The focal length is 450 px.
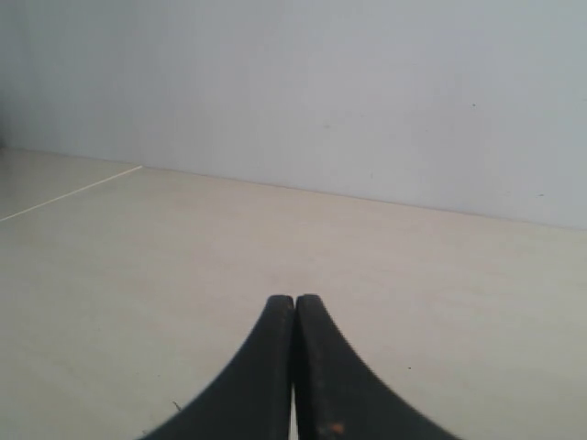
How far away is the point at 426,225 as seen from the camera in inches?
26.95

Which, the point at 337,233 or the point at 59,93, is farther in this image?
the point at 59,93

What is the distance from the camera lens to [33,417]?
408mm

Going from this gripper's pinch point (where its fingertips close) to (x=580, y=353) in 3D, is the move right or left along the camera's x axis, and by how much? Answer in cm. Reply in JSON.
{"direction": "right", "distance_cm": 26.1}

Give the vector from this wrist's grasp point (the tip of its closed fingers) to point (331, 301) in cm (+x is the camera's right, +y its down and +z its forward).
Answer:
(4.5, 8.1, 40.5)

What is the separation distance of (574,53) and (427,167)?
0.242 metres

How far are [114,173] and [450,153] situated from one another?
2.526 ft

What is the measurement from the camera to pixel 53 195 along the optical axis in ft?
3.169

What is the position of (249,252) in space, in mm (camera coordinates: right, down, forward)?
(-61, 73, 656)

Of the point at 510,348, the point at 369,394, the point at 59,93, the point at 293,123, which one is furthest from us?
the point at 59,93

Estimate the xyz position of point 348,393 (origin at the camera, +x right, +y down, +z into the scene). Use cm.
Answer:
(0.9, 3.1, 7.3)

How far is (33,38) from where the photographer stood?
3.701 feet

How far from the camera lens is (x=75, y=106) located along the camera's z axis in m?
1.158

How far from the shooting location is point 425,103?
0.673 meters

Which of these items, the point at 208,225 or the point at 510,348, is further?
the point at 208,225

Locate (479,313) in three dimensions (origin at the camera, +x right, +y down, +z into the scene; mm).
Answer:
(199, 118, 483)

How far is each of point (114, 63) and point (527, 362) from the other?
96.0 centimetres

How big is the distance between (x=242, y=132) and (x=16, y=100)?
819 mm

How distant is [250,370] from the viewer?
0.080 m

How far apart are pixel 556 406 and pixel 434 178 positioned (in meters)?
0.405

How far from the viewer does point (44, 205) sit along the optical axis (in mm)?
912

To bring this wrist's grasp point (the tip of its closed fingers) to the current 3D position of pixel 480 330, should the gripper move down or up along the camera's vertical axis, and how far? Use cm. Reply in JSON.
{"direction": "down", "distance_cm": 9.5}

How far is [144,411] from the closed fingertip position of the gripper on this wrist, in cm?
34.6

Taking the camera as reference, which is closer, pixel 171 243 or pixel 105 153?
pixel 171 243

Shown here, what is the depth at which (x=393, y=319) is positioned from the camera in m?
0.484

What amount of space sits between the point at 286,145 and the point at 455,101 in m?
0.318

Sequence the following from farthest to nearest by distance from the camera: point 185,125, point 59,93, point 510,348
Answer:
1. point 59,93
2. point 185,125
3. point 510,348
